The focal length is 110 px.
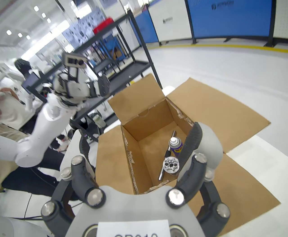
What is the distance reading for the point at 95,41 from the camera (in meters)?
0.648

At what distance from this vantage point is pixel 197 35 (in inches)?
81.23

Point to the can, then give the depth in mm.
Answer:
(175, 144), 353 mm

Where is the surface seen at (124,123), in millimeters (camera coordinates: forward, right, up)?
(493, -69, -16)

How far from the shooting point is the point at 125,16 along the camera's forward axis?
634 mm

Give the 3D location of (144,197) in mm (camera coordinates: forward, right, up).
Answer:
(61, 3, -43)

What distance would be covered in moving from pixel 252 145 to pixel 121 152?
17.19 inches

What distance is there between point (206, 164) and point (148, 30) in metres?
3.943

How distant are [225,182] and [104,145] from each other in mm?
389

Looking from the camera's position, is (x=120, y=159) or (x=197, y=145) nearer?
(x=197, y=145)

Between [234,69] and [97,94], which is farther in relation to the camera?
[234,69]

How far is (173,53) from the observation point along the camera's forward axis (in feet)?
8.158

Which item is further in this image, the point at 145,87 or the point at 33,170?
the point at 33,170

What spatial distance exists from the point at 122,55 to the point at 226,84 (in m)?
3.458

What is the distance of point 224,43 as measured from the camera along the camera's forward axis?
1761 millimetres

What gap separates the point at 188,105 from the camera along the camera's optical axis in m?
0.358

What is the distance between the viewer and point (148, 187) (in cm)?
36.7

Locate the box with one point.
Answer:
[225, 116]

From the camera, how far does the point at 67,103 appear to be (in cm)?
35.5
